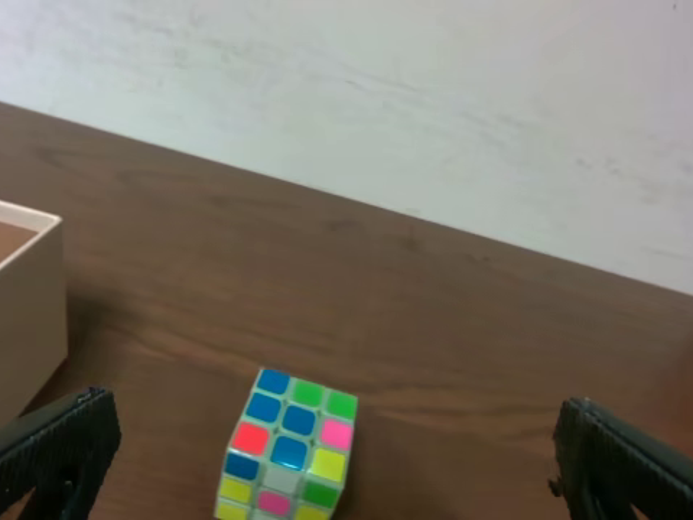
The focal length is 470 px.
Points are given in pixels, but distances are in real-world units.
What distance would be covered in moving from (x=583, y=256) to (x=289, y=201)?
0.400 metres

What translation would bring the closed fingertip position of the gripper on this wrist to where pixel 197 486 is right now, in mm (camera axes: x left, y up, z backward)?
(76, -86, -151)

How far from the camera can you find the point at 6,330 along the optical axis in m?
0.212

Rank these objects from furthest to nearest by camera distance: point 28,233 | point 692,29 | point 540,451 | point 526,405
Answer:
point 692,29
point 526,405
point 540,451
point 28,233

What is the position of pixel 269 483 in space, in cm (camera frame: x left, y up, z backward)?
(3.5, -10.2, -21.3)

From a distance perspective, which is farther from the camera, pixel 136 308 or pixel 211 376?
pixel 136 308

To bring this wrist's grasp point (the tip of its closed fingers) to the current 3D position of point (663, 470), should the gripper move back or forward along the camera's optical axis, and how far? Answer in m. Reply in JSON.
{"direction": "back", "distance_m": 0.029}

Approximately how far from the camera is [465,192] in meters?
0.598

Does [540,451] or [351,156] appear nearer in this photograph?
[540,451]

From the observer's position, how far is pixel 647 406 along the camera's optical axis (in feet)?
1.369

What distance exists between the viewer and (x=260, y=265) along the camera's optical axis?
0.433m

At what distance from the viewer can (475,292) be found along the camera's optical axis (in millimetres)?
502

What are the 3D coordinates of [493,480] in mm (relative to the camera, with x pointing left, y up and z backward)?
(-94, -142, -304)

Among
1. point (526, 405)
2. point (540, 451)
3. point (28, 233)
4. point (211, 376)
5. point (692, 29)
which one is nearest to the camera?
point (28, 233)

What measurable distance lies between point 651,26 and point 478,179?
0.767 ft

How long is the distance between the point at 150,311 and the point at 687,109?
60.7 centimetres

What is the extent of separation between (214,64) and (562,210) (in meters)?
0.462

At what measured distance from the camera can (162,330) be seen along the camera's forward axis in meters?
0.331

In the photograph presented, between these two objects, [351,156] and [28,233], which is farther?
[351,156]

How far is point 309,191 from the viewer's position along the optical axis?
0.598 metres

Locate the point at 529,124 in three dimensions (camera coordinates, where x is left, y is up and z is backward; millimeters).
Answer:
(-214, 158, -553)

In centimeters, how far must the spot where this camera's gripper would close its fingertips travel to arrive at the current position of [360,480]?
20.5

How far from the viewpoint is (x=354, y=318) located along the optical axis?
40.7 cm

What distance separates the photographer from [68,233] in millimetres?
392

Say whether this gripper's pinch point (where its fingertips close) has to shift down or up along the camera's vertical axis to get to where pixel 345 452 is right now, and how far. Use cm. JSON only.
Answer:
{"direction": "down", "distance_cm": 5.8}

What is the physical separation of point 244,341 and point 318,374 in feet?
0.197

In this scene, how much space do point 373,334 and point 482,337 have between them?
0.112m
